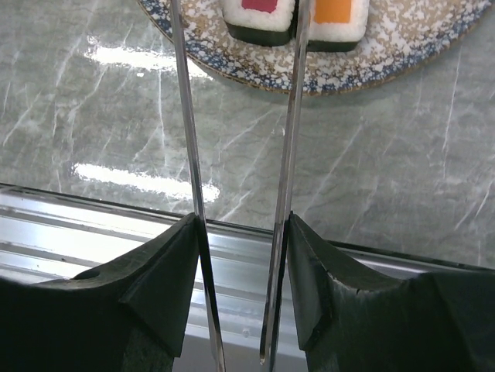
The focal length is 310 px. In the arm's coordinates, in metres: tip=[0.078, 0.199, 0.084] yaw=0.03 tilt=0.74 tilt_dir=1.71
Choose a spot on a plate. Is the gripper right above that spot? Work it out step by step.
Plate: at (407, 31)
Spot straight below the gripper: (257, 194)
Offset right in the picture ≈ 0.097 m
Offset up in the picture ≈ 0.109 m
Picture right, in the arm's axes = (cos(yaw), sin(yaw)) = (cos(0.03), sin(0.03)) = (1.000, 0.030)
Picture up, in the arm's axes = (-sin(yaw), cos(yaw)) = (-0.030, 1.000)
Move = offset right * picture right + offset up * picture up = 0.097 * (1.000, 0.030) + 0.109 * (-0.030, 1.000) = (0.094, 0.112) m
New position = tip + move = (0.078, 0.199) + (0.094, 0.112) = (0.172, 0.311) m
Length of the move = sqrt(0.094^2 + 0.112^2) = 0.146 m
Lined up (within 0.02 m)? 0.146 >= 0.02, so no
